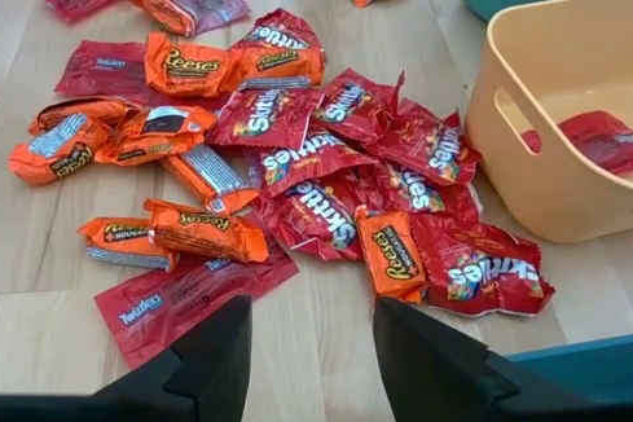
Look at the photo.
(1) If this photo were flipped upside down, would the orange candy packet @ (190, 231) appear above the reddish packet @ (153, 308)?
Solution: no
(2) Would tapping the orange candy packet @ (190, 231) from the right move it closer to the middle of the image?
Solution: no
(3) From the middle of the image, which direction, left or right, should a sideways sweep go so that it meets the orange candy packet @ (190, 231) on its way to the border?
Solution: left
